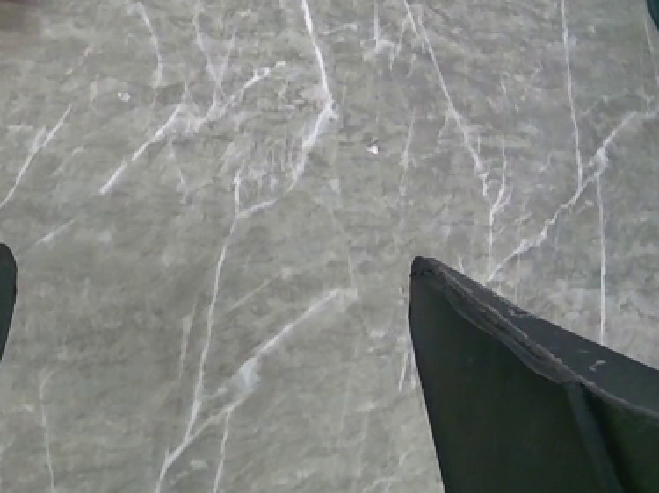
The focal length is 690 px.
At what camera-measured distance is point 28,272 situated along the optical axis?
343 mm

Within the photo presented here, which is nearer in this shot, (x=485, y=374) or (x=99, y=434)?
(x=485, y=374)

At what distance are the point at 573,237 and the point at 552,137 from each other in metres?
0.088

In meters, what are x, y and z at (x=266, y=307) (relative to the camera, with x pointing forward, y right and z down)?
(0.406, -0.038, 0.036)

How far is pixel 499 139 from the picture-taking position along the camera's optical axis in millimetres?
554

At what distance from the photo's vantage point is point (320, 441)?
0.397m

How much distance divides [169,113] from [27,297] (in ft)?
0.473

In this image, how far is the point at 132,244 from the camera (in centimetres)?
37.6

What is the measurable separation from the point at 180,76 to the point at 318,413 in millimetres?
223

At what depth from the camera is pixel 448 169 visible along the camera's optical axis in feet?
1.692

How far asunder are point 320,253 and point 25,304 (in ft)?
0.593

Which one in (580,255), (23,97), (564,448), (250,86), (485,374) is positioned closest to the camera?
(564,448)

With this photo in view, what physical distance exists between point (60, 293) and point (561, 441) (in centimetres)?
31.0

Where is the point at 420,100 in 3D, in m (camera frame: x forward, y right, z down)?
(0.526, 0.068, -0.111)

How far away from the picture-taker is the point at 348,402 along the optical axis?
1.356ft

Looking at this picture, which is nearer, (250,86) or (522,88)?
(250,86)

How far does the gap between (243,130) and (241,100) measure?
0.022 metres

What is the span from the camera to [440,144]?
0.519 m

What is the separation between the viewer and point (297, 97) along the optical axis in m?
0.468

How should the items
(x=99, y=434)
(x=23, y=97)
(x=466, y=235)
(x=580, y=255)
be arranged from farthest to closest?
(x=580, y=255), (x=466, y=235), (x=23, y=97), (x=99, y=434)

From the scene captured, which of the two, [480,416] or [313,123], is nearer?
[480,416]

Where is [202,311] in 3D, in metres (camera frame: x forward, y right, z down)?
(0.385, -0.071, 0.036)

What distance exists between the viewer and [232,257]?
40.5 cm
